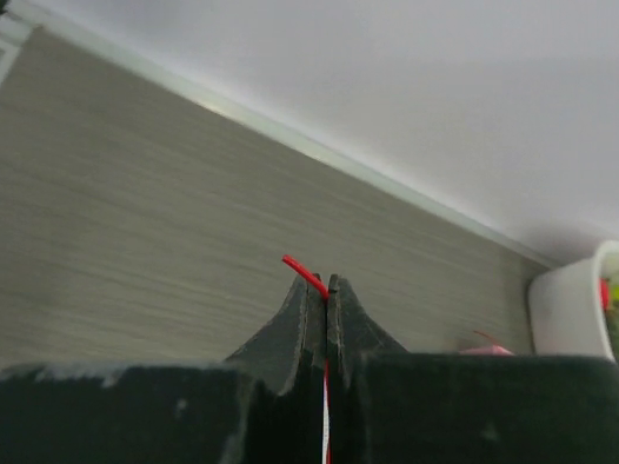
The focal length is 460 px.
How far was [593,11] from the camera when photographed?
425 millimetres

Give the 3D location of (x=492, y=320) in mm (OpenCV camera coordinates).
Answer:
(304, 148, 751)

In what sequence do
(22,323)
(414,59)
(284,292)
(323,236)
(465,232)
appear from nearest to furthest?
1. (22,323)
2. (414,59)
3. (284,292)
4. (323,236)
5. (465,232)

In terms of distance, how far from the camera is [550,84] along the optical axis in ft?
1.689

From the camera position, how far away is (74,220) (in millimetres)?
474

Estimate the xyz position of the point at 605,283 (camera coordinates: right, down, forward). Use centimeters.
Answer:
(55.6, 9.7, 83.3)

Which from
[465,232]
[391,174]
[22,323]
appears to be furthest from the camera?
[465,232]

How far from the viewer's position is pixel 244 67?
57.2 centimetres

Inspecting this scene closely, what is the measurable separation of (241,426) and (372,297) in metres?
0.617

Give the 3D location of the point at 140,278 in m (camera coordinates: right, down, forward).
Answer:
(-0.175, 0.048, 0.490)

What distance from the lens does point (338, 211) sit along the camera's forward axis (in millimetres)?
652

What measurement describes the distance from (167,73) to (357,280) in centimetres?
36.2

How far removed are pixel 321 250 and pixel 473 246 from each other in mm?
312

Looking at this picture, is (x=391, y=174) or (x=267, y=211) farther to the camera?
(x=391, y=174)

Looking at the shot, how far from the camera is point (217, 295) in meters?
0.526

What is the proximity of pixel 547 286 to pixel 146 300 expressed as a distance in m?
0.651

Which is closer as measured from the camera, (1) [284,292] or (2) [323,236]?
(1) [284,292]

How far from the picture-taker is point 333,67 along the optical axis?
0.548 m

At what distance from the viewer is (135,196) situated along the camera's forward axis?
51.2cm

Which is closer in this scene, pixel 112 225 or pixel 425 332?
pixel 112 225

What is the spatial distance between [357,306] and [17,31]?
0.566 meters

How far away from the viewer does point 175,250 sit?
1.697ft
